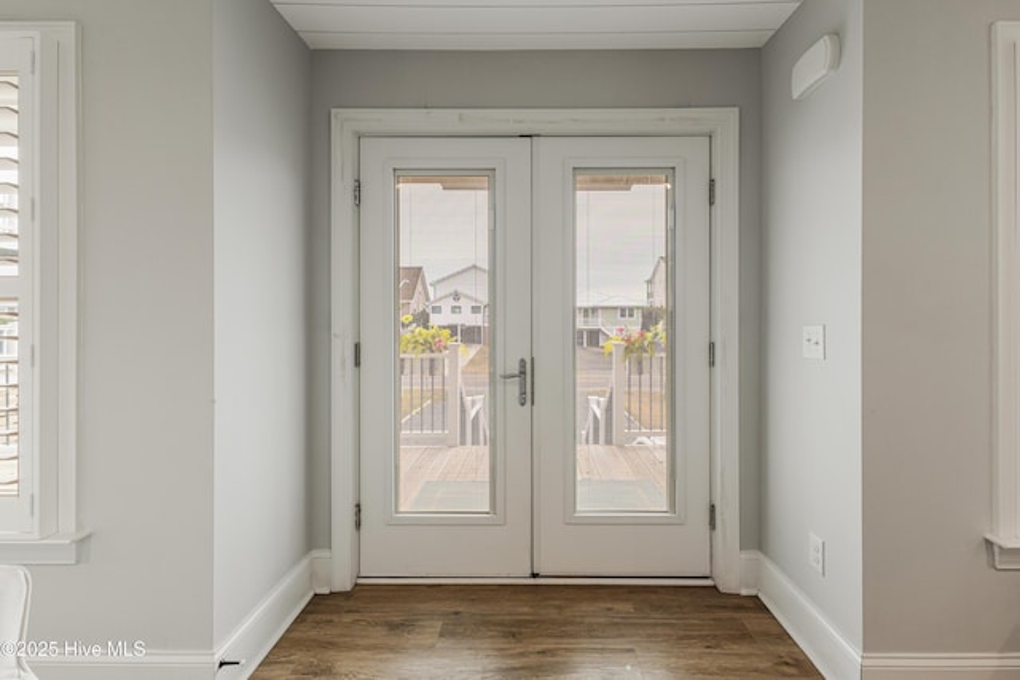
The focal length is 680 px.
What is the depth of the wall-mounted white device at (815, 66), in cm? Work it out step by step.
Edges: (790, 85), (840, 42)
Actual size: about 23.0 cm
Size in pixels = sqrt((840 - 790)^2 + (85 - 42)^2) = 66 px
Distance = focal length * actual size / size in pixels = 680 * 23.0 / 66 = 237.0 cm
